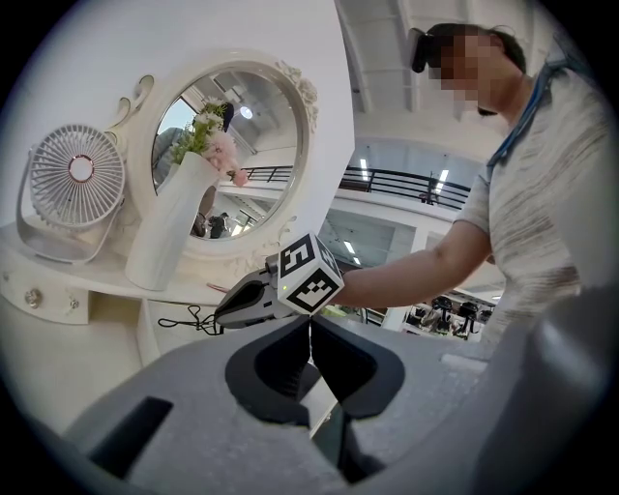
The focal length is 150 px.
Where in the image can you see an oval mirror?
[266, 131]

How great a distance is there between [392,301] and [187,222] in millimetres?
383

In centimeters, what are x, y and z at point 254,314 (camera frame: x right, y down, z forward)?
(-7.6, 9.7, 18.2)

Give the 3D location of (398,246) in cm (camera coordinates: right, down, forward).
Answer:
(223.1, 4.3, 335.7)

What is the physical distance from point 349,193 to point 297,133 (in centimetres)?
270.2

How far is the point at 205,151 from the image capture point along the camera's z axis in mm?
186

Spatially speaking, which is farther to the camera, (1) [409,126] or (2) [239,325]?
(1) [409,126]

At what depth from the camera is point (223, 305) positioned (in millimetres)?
201

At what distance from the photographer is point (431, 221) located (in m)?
2.17

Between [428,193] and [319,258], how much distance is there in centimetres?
384.8

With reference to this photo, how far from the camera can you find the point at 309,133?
1.640 ft

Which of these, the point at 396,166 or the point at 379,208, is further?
the point at 396,166

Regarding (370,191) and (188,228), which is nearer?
(188,228)

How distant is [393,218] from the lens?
248.6cm

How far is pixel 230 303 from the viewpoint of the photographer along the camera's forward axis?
20.7 cm

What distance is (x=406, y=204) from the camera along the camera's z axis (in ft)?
7.92

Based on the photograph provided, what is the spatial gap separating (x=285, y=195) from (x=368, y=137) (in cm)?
440.6

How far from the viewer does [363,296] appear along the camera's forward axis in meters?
0.22
